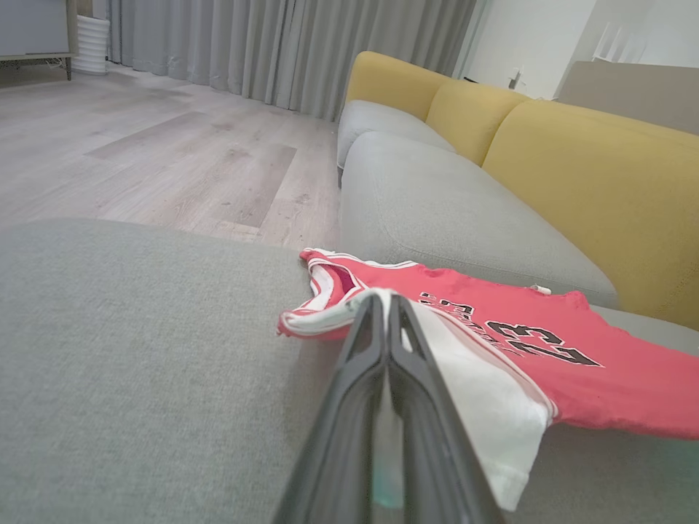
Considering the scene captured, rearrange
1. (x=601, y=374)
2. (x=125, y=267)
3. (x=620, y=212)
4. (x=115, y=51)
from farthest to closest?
1. (x=115, y=51)
2. (x=620, y=212)
3. (x=125, y=267)
4. (x=601, y=374)

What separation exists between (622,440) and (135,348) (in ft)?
1.253

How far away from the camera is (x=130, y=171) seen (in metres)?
1.407

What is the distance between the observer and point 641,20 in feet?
4.833

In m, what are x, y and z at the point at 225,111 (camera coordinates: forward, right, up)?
(2.672, -0.884, 1.079)

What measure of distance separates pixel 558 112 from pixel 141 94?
2525mm

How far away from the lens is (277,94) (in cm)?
338.8

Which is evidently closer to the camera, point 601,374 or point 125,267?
point 601,374

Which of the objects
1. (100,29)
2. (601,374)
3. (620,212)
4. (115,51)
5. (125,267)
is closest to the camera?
(601,374)

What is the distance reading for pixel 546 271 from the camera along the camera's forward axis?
2.170 ft

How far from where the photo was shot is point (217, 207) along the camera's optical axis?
4.312 ft

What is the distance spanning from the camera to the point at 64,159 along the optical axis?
1.356m

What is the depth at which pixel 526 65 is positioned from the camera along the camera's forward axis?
198.6cm

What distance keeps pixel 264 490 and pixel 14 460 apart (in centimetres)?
12.4

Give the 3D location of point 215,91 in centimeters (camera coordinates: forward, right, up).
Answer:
(325.8, -116.6, 149.2)

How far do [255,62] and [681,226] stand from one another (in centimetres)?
345.5

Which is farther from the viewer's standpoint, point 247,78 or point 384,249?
point 247,78

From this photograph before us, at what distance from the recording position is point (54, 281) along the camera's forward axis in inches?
11.89

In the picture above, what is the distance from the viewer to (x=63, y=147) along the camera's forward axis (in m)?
1.439

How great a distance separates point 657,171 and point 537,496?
0.850m

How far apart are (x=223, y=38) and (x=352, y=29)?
1100 mm

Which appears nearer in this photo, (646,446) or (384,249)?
(646,446)

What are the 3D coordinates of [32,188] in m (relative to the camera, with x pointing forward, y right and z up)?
(1.127, -0.948, 0.219)
